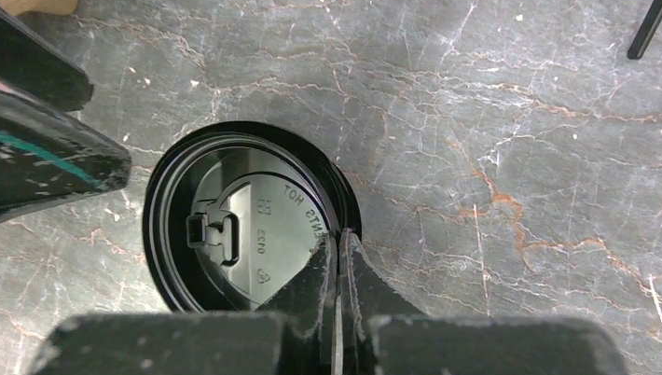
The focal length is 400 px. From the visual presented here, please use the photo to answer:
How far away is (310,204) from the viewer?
0.16 metres

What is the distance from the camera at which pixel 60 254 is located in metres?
0.23

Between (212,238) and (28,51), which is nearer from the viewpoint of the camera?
(28,51)

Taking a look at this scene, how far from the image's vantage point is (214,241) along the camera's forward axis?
17.4 centimetres

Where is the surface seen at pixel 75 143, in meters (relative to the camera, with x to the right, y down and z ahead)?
(-0.061, -0.010, 0.097)

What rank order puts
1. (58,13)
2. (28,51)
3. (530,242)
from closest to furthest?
(28,51) → (530,242) → (58,13)

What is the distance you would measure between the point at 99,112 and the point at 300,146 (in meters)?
0.13

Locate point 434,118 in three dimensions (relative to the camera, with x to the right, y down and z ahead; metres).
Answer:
(0.051, -0.034, 0.198)

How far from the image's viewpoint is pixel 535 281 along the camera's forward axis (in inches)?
7.60

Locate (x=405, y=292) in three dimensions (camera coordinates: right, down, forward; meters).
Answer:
(0.038, 0.053, 0.202)

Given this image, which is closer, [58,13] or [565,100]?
[565,100]

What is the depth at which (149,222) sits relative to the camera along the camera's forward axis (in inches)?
6.74

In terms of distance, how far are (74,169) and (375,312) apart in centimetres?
8.2

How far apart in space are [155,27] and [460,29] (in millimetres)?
158

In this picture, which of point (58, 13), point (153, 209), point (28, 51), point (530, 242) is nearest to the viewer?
point (28, 51)

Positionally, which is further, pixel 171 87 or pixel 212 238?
pixel 171 87

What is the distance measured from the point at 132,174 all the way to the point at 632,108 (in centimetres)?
25.4

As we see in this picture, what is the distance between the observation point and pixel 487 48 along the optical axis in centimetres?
19.4

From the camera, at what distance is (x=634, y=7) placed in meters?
0.18

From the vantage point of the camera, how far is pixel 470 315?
0.20m

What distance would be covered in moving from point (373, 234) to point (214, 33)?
0.13 m

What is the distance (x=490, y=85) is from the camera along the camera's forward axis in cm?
19.4

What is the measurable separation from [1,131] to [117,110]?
14.8 centimetres
